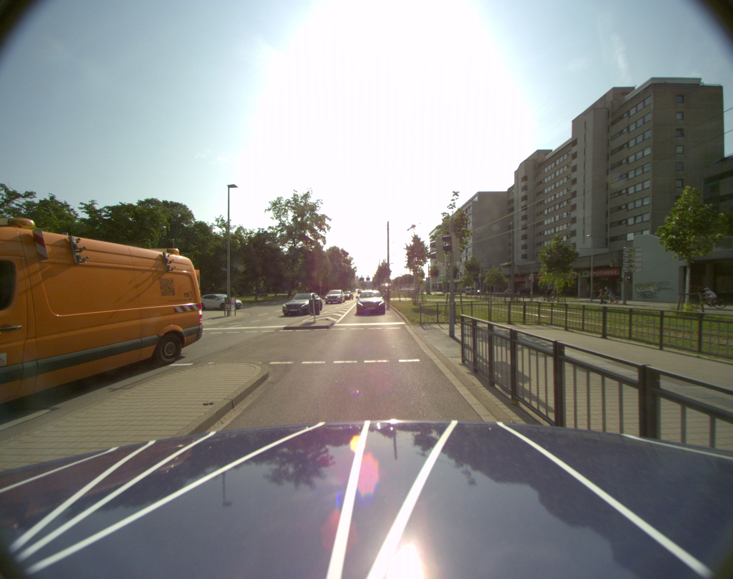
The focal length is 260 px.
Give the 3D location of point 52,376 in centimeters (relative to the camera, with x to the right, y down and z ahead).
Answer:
(-448, 119, 366)

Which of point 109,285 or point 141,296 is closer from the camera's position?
point 109,285

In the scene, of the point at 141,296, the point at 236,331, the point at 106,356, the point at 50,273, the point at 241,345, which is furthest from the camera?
the point at 236,331

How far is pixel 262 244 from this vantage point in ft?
131

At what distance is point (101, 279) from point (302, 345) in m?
4.61

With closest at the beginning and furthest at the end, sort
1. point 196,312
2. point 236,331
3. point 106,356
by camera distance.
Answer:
point 106,356
point 196,312
point 236,331

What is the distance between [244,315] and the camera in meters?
18.2

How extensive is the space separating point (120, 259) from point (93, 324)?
1.31m

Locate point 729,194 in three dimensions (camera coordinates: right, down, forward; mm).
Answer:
(54595, -14707, 38873)

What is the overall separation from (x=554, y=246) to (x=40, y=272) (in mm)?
27584

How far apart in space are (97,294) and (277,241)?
4585 cm

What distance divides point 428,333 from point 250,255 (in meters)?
35.7

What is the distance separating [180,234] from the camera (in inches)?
2452

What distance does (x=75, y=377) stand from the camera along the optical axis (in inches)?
155

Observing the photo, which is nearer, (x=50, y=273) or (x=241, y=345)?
(x=50, y=273)

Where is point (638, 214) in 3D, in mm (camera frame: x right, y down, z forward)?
(47151, -13536, 44878)

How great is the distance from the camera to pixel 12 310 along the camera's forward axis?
3.31 m

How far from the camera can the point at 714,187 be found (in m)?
40.6

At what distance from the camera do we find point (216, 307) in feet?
80.6

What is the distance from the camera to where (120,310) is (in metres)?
4.68

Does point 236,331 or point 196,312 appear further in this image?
point 236,331

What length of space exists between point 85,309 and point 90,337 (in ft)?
1.48

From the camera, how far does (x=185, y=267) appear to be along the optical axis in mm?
6499
